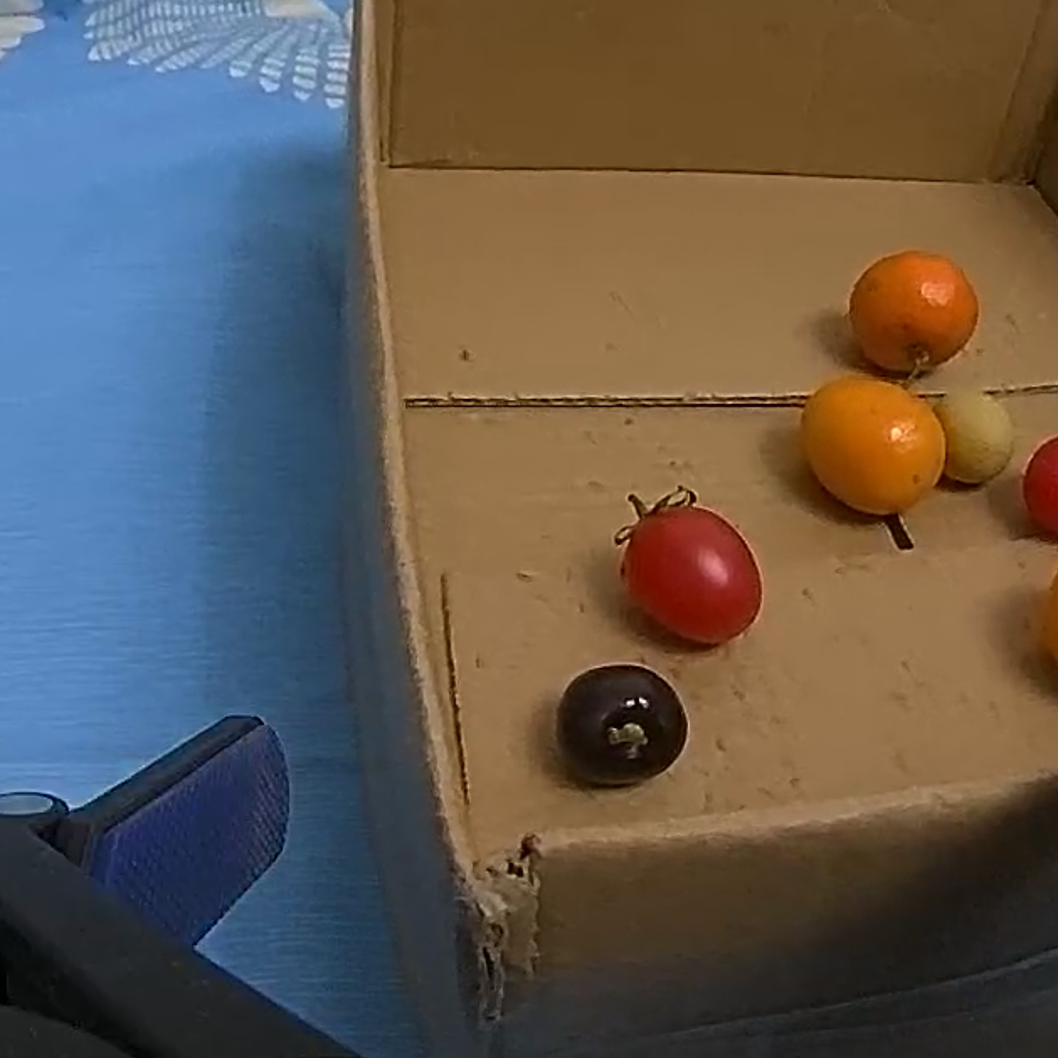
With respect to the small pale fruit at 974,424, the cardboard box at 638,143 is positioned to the left in the frame.
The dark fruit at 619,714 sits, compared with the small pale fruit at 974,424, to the left in the photo.
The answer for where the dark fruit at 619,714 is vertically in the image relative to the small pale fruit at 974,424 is down.
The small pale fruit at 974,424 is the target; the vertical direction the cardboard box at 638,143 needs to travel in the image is down.
